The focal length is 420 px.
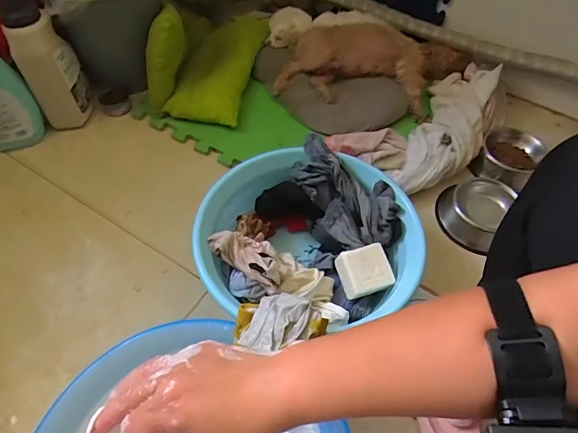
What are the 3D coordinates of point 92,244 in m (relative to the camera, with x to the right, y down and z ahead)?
(-0.363, 0.053, 0.770)

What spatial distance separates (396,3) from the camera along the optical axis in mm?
1089

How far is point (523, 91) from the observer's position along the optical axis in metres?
1.042

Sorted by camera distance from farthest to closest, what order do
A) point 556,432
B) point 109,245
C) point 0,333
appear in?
point 109,245 → point 0,333 → point 556,432

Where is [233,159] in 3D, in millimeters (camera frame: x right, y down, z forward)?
(-117, -120, 886)

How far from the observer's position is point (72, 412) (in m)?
0.487

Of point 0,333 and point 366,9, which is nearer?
point 0,333

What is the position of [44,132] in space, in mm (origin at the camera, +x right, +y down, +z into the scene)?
(-530, -183, 905)

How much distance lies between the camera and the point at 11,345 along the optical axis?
0.652 metres

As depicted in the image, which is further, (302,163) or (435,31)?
(435,31)

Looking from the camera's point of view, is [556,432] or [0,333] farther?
[0,333]

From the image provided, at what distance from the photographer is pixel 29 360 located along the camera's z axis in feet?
2.090

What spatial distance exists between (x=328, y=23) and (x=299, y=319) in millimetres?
814

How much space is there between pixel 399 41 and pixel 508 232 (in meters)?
0.711

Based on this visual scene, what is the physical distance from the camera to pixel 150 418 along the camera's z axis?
0.275 meters

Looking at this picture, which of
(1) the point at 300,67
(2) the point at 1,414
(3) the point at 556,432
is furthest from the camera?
(1) the point at 300,67

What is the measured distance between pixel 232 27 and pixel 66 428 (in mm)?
1020

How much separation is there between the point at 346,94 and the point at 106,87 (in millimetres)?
571

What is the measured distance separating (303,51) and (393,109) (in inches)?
10.22

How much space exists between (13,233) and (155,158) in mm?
298

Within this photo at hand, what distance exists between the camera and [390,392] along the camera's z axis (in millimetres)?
266

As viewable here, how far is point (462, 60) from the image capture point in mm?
1058

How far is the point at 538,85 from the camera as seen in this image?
0.997m
